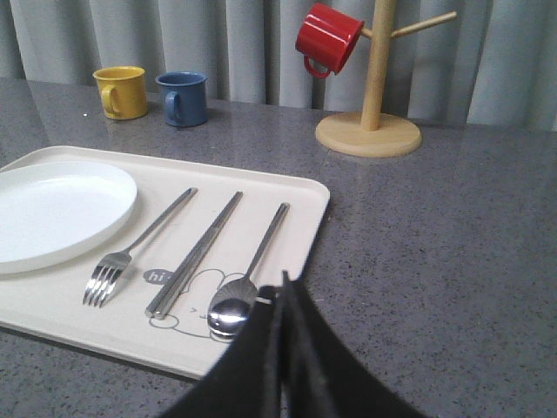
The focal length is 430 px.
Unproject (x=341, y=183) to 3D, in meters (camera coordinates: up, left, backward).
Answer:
(0.018, -0.076, -0.495)

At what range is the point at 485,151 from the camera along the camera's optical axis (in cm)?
57.3

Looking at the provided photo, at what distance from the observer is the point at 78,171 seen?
1.594ft

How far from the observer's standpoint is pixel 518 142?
599mm

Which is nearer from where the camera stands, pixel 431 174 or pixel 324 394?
pixel 324 394

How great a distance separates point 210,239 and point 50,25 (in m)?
0.65

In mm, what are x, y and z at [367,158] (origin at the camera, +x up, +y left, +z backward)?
(52, -118, -552)

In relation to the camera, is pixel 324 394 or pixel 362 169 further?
pixel 362 169

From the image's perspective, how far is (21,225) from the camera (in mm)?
413

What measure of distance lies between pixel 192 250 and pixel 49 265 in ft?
0.38

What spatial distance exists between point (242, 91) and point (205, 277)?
0.46 m

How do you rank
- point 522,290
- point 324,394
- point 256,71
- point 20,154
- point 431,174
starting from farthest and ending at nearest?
point 256,71 → point 20,154 → point 431,174 → point 522,290 → point 324,394

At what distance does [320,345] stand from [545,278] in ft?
1.15

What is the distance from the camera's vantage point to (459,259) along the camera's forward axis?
1.237 ft

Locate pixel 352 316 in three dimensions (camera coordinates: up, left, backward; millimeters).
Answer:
(-87, -57, -319)

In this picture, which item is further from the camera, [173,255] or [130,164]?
[130,164]

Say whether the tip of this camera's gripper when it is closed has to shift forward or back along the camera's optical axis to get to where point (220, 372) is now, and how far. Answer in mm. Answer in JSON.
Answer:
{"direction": "back", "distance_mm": 43}

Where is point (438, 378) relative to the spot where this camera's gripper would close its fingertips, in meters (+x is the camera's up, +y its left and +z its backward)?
(-0.082, -0.100, -0.158)

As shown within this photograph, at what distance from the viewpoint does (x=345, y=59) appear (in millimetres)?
564

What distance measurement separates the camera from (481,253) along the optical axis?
38.5 centimetres

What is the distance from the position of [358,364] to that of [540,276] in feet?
1.15

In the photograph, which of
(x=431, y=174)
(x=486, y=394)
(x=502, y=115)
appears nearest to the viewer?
(x=486, y=394)

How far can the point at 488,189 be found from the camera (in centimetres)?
48.5

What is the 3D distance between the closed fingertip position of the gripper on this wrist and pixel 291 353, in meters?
0.03

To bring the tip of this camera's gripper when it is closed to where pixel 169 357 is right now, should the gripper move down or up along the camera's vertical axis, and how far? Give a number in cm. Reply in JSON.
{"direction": "down", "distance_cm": 7.3}

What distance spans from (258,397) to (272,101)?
2.355ft

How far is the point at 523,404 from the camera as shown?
26.0cm
